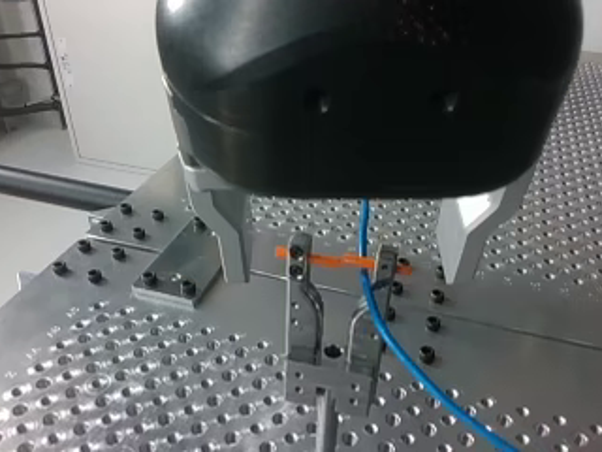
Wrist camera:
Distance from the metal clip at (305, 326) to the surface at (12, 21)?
91 inches.
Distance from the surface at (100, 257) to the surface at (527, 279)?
13 inches.
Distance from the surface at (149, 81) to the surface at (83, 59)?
9 inches.
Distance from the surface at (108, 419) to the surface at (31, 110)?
87 inches.
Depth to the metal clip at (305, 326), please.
7 inches.
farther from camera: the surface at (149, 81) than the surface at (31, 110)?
No.
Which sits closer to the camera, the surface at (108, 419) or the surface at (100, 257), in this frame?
The surface at (108, 419).
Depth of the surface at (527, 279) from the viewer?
17 inches.
